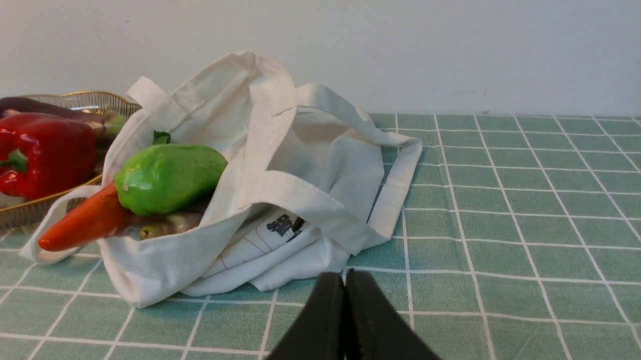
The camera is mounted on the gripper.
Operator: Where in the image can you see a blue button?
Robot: I don't see a blue button.
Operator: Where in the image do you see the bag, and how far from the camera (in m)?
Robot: x=281, y=200, 0.295 meters
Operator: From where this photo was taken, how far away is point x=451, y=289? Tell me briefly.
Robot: Measured from the camera, point x=451, y=289 is 0.343 meters away.
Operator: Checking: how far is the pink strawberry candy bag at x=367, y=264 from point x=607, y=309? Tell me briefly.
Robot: I can't tell, because I don't see any pink strawberry candy bag.
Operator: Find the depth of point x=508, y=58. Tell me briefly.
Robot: Point x=508, y=58 is at a depth of 0.559 meters.
